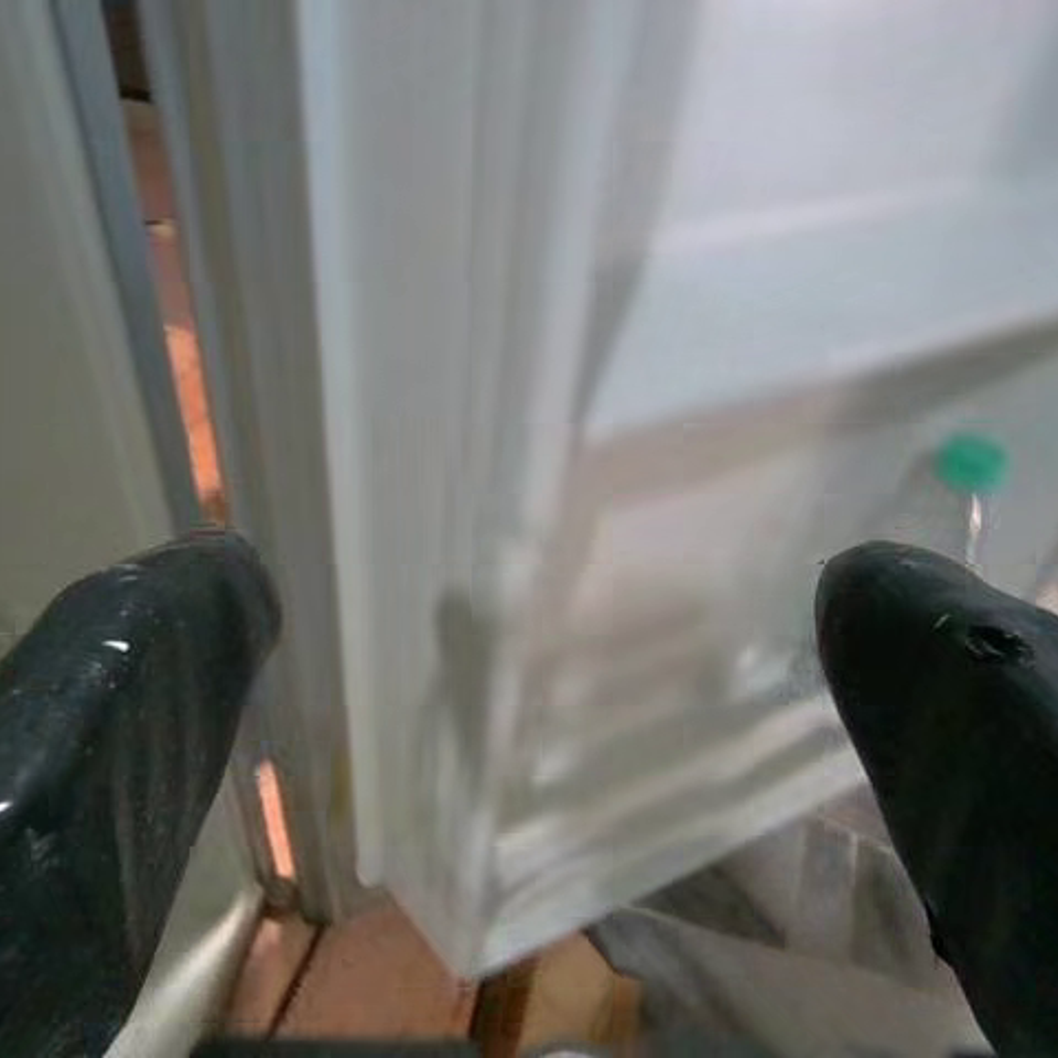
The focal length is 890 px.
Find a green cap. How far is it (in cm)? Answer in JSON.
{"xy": [968, 461], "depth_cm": 44.3}
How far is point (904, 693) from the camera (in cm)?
8.3
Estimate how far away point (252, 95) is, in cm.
20.5
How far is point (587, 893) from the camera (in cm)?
47.5
